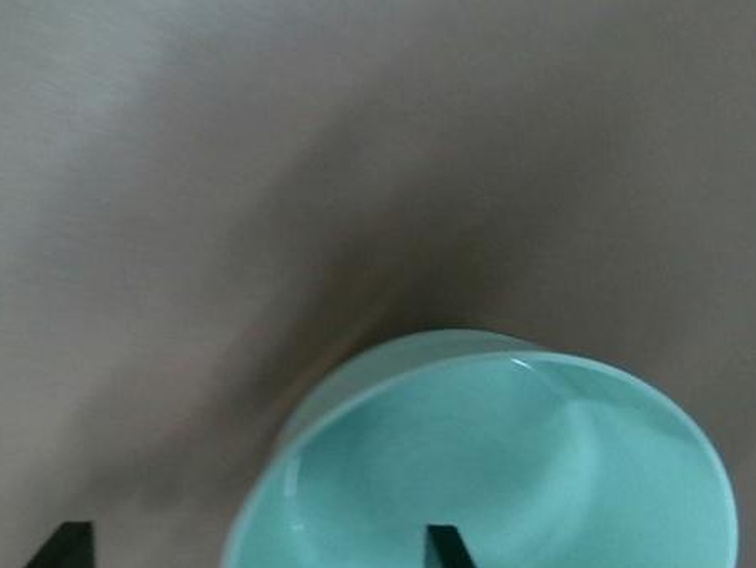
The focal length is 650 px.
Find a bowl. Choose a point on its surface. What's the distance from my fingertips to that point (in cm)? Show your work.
Where the fingertips would meet: at (261, 544), depth: about 16.4 cm
Bowl: at (483, 520), depth: about 19.8 cm
Ahead = object depth - fingertip depth = 19.8 - 16.4 = 3.4 cm
Right of the fingertips: about 6.6 cm
Down from the fingertips: about 0.6 cm
Total distance = sqrt(ahead^2 + right^2 + down^2) = sqrt(3.4^2 + 6.6^2 + 0.6^2) = 7.4 cm
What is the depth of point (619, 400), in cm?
16.7
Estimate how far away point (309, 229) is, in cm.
16.7
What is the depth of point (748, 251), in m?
0.17
